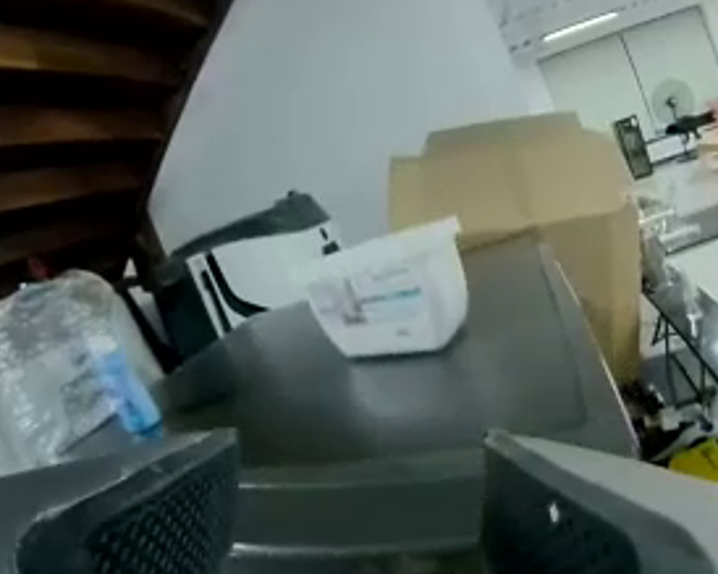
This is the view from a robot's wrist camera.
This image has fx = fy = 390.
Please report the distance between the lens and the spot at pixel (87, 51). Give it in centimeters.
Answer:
Approximately 106.6 centimeters.
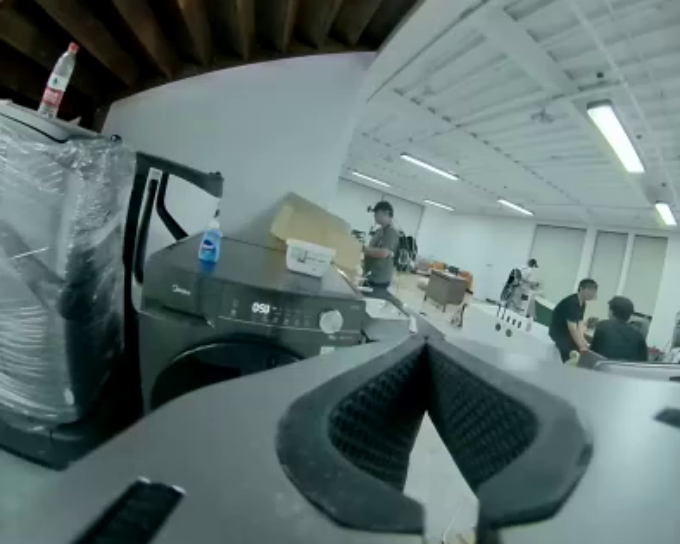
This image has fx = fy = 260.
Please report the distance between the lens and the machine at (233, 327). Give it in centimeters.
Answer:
Approximately 68.5 centimeters.
